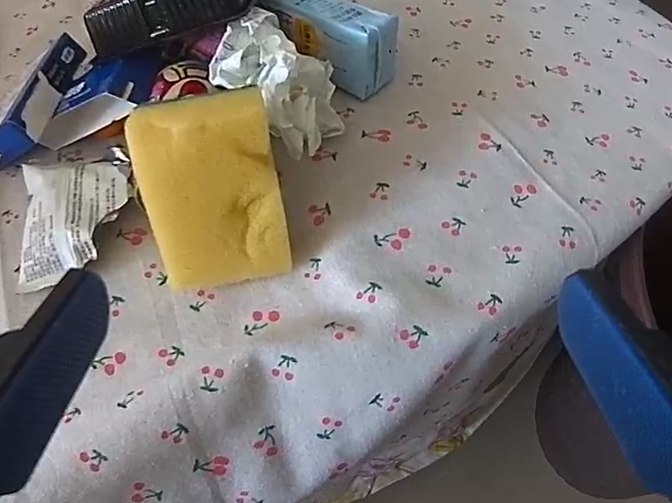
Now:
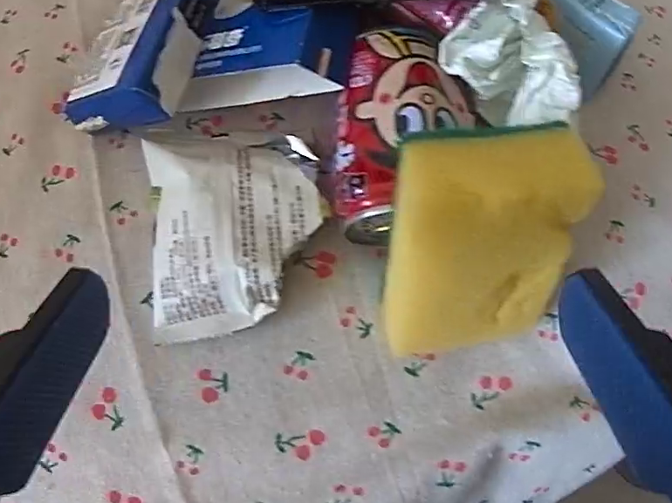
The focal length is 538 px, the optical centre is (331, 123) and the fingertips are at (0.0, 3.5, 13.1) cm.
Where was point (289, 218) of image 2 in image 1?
[105, 198]
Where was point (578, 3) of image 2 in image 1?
[332, 19]
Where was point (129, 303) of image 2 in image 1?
[6, 273]
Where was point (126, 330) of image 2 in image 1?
[1, 289]
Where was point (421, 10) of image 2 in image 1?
[205, 48]
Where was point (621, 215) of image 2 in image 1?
[388, 178]
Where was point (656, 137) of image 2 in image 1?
[438, 117]
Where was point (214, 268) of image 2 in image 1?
[53, 234]
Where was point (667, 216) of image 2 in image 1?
[440, 175]
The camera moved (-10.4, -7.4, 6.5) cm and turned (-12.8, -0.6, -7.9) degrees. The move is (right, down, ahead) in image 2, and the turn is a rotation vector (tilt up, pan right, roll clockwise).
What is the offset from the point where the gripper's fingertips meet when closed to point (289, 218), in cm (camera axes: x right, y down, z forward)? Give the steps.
Match in image 1: (105, 198)
Lens distortion: too large to triangulate
Estimated depth ≈ 21.0 cm
Right of the camera = (x - centre x) · depth / focal length = (289 - 331) · 21.0 / 538 = -1.6 cm
Down from the camera = (y - centre y) · depth / focal length = (218 - 123) · 21.0 / 538 = 3.7 cm
Offset = (right, down, depth) - fingertips = (-1.6, 3.7, 21.0) - (0.0, 3.5, 13.1) = (-1.6, 0.2, 7.9) cm
Between the fingers? no
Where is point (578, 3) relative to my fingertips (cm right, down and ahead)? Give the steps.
Match in image 1: (332, 19)
Lens distortion: too large to triangulate
Estimated depth ≈ 23.7 cm
Right of the camera ≈ 12.0 cm
Down from the camera ≈ -5.8 cm
Offset = (right, down, depth) - fingertips = (12.0, -5.8, 23.7) - (0.0, 3.5, 13.1) = (12.0, -9.3, 10.6) cm
Between the fingers? no
